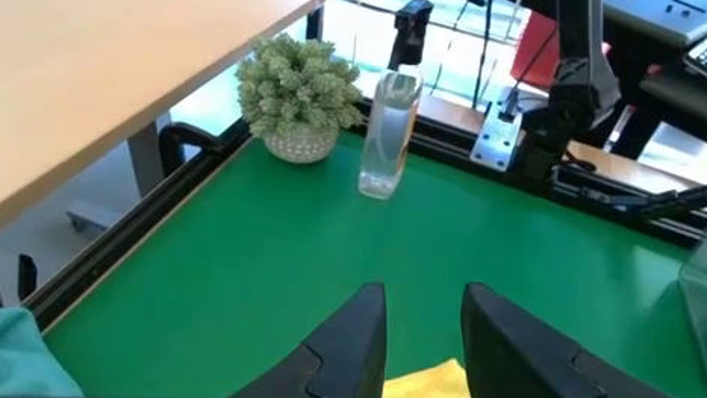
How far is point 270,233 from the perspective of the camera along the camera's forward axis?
52.5 centimetres

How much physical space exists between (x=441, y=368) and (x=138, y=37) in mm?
684

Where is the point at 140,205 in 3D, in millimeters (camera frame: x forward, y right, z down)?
(508, -219, 7)

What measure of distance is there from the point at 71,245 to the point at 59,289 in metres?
1.244

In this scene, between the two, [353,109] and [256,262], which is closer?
[256,262]

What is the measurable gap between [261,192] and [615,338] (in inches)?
16.14

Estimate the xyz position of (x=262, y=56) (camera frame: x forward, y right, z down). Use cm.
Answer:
(55.2, -10.0, -15.7)

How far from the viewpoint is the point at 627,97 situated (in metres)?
0.867

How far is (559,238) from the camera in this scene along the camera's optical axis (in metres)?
0.582

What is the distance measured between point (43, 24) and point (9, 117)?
265mm

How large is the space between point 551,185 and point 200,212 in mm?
435

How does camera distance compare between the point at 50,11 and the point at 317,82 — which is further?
the point at 50,11

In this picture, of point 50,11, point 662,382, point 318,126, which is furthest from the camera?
point 50,11

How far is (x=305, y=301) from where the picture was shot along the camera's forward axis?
0.464 metres

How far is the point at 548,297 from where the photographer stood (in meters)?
0.507

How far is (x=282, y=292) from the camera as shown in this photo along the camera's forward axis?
1.536 feet

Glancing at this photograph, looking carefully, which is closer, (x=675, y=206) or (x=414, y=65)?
(x=414, y=65)

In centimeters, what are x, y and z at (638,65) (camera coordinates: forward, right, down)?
(83.3, 48.7, -22.8)

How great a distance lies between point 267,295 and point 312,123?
8.02 inches

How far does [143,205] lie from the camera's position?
0.508m

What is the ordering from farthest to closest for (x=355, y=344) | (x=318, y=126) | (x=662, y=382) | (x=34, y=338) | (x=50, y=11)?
(x=50, y=11), (x=318, y=126), (x=662, y=382), (x=34, y=338), (x=355, y=344)

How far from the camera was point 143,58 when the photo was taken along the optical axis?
2.418ft

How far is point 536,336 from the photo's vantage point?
0.244 ft
